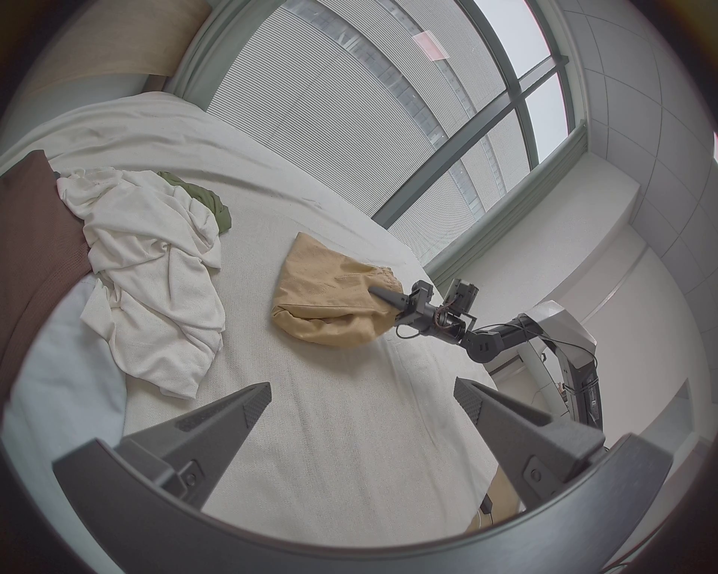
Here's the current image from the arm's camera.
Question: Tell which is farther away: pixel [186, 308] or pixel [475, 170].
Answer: pixel [475, 170]

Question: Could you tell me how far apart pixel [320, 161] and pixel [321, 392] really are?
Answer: 1210 mm

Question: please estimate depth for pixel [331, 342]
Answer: 278 mm

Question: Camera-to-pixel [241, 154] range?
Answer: 505 mm

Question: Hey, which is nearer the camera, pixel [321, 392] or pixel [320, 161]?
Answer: pixel [321, 392]

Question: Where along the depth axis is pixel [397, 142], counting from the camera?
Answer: 1074 mm

